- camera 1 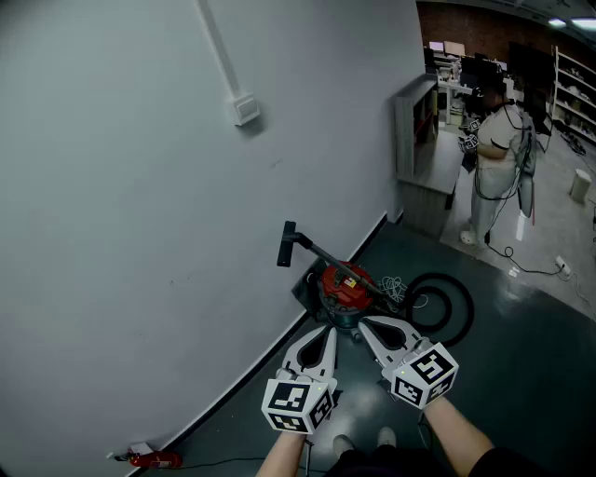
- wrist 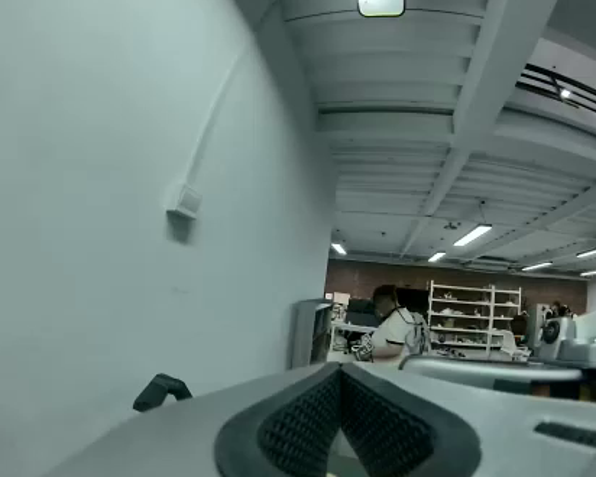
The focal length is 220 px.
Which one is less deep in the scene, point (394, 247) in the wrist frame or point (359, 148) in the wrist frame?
point (359, 148) in the wrist frame
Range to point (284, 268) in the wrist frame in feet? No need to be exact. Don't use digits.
four feet
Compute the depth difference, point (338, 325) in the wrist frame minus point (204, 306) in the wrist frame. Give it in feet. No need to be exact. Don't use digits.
nine feet
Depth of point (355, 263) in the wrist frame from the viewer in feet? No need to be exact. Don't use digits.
sixteen feet
